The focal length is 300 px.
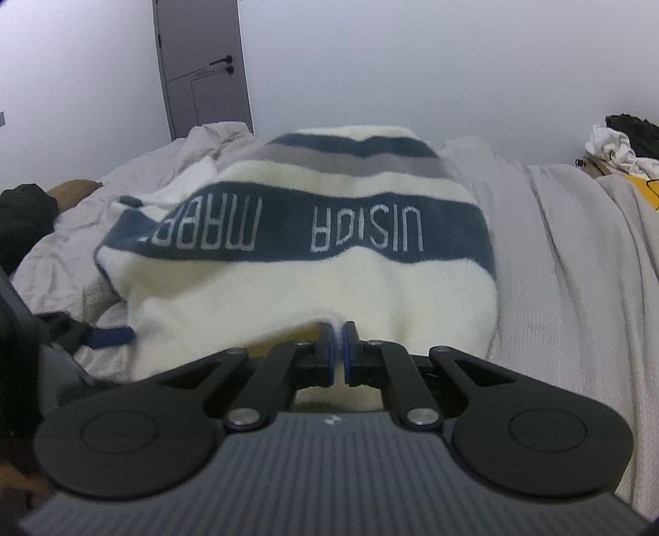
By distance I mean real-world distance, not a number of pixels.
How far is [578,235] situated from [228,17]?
6.054 feet

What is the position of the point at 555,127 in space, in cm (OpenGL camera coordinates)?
(92.5, 51.9, -94.4)

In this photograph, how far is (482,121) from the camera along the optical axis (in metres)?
1.093

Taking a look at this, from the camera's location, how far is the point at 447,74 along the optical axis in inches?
41.09

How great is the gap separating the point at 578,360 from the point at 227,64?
1897 mm

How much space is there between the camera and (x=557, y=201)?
40.8 centimetres

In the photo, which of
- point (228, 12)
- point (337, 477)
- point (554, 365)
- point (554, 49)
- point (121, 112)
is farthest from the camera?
point (121, 112)

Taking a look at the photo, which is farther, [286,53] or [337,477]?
[286,53]

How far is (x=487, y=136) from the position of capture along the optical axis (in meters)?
1.113

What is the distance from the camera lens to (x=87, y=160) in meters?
1.445

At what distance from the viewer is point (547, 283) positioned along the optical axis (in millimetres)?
278

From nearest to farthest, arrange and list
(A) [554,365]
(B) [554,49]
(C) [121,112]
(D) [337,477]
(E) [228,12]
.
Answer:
(D) [337,477], (A) [554,365], (B) [554,49], (E) [228,12], (C) [121,112]

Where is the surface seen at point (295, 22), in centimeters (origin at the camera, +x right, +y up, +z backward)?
(-17.6, 109.0, -115.2)

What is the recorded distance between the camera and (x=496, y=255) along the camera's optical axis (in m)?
0.332

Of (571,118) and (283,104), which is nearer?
(571,118)

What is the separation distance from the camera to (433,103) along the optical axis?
1132 mm

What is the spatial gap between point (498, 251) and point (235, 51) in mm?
1698

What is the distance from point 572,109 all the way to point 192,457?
145.3cm

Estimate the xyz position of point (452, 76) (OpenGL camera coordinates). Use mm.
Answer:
(492, 723, -1039)

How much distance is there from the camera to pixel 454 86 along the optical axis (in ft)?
3.483

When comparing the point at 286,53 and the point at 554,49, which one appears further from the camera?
the point at 286,53

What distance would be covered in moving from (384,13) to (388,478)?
4.651 feet

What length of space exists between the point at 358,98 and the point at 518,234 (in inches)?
43.88
